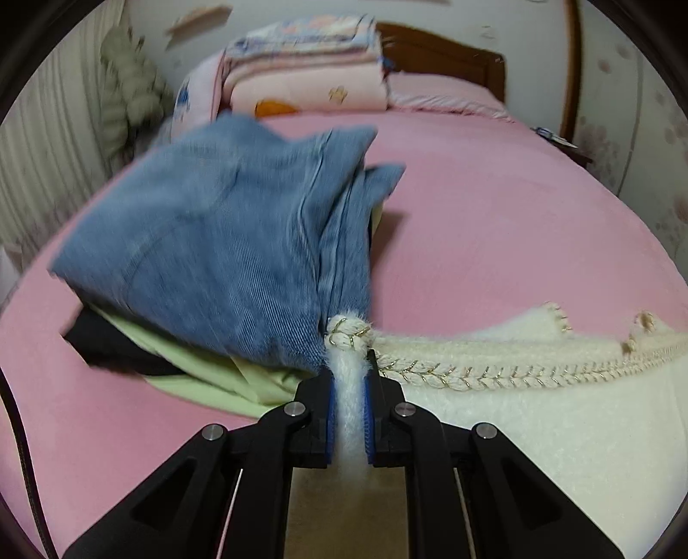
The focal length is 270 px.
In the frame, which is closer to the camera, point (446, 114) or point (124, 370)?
point (124, 370)

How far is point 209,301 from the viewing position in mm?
115

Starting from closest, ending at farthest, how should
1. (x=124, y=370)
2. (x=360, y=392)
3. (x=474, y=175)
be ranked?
(x=360, y=392) < (x=124, y=370) < (x=474, y=175)

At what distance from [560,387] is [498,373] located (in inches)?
1.88

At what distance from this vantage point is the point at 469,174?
365mm

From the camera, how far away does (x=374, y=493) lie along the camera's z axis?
85 mm

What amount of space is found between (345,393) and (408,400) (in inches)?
1.36

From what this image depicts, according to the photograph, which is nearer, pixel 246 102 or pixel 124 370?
pixel 124 370

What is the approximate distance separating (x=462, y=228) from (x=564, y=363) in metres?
0.176

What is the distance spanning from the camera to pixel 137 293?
111mm

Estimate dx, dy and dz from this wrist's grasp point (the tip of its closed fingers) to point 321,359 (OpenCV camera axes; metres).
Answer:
(-0.009, -0.007, -0.024)

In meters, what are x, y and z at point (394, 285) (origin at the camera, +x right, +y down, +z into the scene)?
(0.039, -0.005, 0.200)

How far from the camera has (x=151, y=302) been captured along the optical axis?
112 millimetres

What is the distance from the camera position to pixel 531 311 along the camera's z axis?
0.509ft

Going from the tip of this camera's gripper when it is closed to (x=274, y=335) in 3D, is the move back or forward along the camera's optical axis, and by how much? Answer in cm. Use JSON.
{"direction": "back", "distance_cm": 2.6}

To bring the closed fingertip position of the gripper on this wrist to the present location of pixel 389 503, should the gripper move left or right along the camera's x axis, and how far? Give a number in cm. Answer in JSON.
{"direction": "right", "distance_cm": 2.0}

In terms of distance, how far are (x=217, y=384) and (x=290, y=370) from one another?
0.052 metres

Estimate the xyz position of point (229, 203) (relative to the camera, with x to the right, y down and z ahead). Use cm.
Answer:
(-8.1, -6.4, 17.0)

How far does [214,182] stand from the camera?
189mm

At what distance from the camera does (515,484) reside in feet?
0.143

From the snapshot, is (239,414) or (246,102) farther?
(246,102)

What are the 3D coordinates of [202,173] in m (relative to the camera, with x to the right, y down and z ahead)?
(-0.123, -0.104, 0.193)

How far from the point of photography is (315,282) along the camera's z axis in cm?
12.1

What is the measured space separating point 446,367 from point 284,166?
19.2 centimetres

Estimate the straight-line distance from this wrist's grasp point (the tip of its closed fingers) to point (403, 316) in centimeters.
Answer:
6.7

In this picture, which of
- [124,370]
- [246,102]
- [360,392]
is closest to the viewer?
[360,392]

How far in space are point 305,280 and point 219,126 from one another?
0.841 feet
